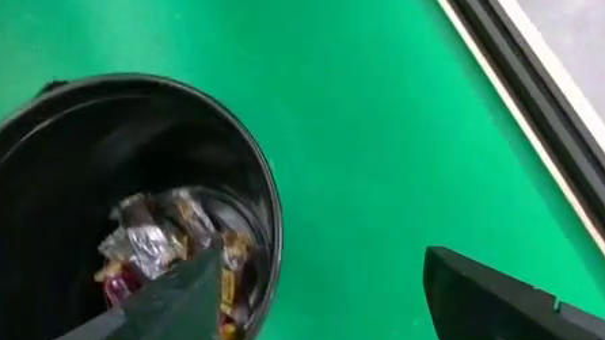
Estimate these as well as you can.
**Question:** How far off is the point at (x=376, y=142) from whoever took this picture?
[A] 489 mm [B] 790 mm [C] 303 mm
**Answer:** C

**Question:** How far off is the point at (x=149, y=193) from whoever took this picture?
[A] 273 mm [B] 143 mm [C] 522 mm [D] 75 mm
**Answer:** A

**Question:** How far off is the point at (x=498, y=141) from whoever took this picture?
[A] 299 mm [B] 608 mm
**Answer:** A

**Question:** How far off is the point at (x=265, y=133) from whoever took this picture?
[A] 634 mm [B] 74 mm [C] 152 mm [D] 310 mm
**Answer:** D

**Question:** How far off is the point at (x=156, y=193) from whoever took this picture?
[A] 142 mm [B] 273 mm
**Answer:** B

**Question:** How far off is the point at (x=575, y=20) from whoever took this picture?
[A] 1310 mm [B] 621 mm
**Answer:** A

